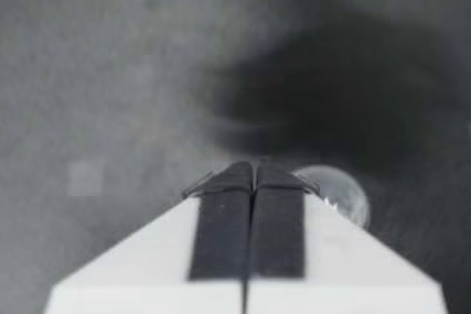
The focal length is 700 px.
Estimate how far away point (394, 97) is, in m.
0.38
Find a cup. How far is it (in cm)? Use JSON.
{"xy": [340, 196], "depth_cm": 35.7}
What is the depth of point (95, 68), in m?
0.41
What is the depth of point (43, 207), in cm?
37.4
